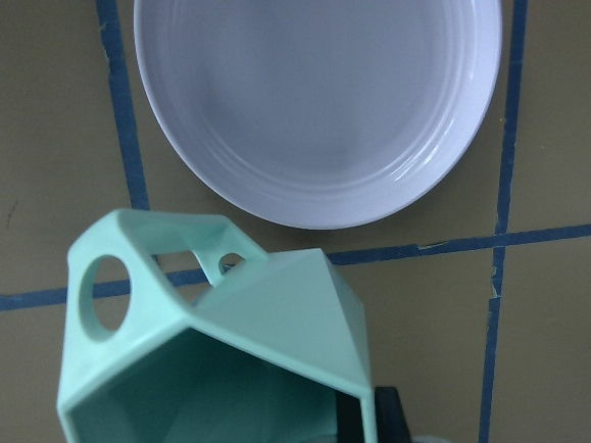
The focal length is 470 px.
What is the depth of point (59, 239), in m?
0.276
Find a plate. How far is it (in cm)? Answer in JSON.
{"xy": [321, 112], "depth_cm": 28.4}
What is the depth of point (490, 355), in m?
0.381
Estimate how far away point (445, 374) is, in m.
0.376
